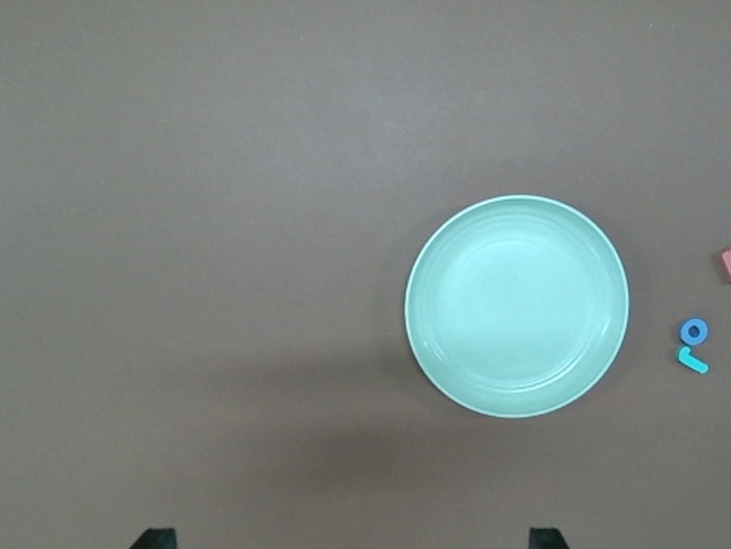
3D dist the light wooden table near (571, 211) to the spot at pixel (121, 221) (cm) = No light wooden table in view.
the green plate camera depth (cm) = 54
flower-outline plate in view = No.
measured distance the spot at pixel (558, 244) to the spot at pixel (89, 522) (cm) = 52
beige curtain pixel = No beige curtain visible.
